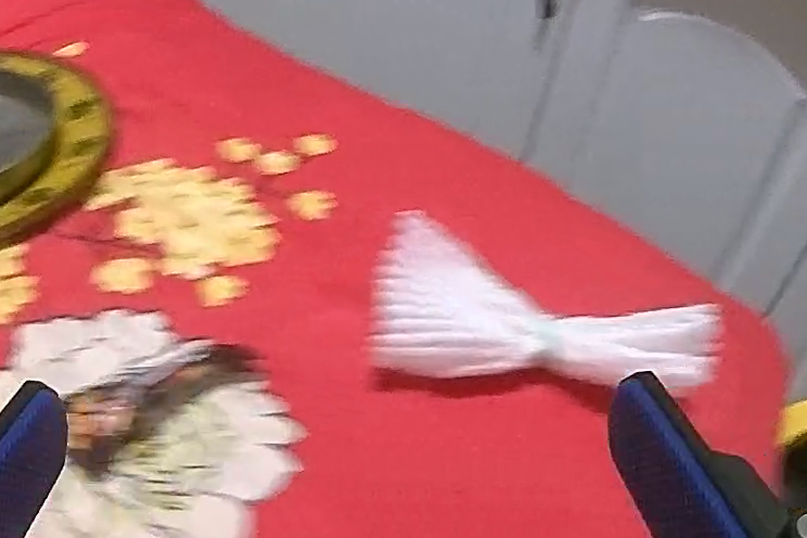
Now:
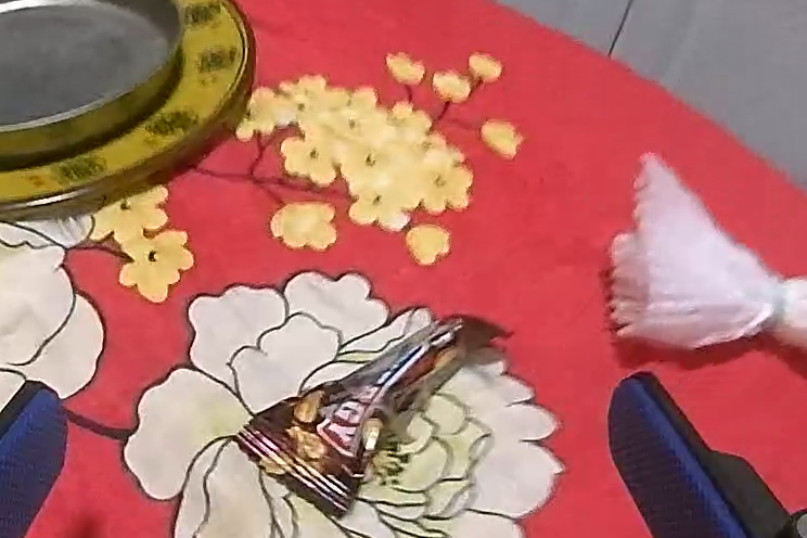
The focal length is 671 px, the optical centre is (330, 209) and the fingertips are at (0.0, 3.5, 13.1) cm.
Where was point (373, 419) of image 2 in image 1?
[129, 412]
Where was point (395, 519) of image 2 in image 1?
[146, 490]
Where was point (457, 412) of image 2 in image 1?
[215, 417]
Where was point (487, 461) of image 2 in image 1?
[234, 456]
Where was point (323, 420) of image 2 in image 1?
[94, 411]
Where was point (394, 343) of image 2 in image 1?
[167, 360]
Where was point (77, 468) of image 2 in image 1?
out of view
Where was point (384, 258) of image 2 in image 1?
[182, 300]
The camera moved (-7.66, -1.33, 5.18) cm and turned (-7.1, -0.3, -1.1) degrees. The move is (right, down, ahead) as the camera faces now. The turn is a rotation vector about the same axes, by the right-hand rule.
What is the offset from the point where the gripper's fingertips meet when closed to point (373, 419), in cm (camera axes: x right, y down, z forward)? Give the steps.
Match in image 1: (129, 412)
Lens distortion: too large to triangulate
Depth ≈ 15.8 cm
Right of the camera ≈ 1.1 cm
Down from the camera ≈ 5.1 cm
Offset = (right, down, depth) − fingertips = (1.1, 5.1, 15.8) − (0.0, 3.5, 13.1) = (1.1, 1.6, 2.7) cm
If I closed now, would that point be between the fingertips? no
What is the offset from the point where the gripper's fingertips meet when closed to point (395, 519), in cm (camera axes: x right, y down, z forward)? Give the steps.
Match in image 1: (146, 490)
Lens distortion: too large to triangulate
Depth ≈ 15.2 cm
Right of the camera ≈ 1.6 cm
Down from the camera ≈ 7.6 cm
Offset = (right, down, depth) − fingertips = (1.6, 7.6, 15.2) − (0.0, 3.5, 13.1) = (1.6, 4.1, 2.1) cm
If I closed now, would that point be between the fingertips? no
